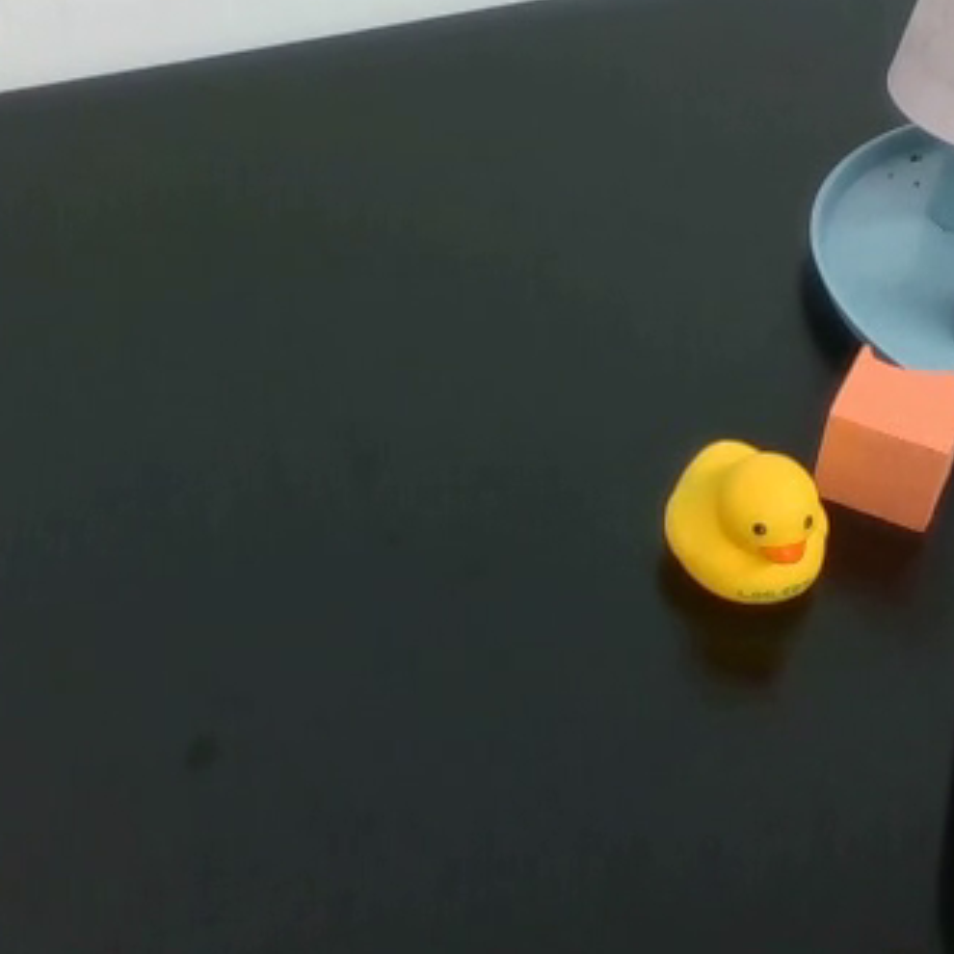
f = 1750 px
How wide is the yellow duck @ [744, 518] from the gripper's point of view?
4.6 cm.

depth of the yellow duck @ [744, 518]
50.9 cm.

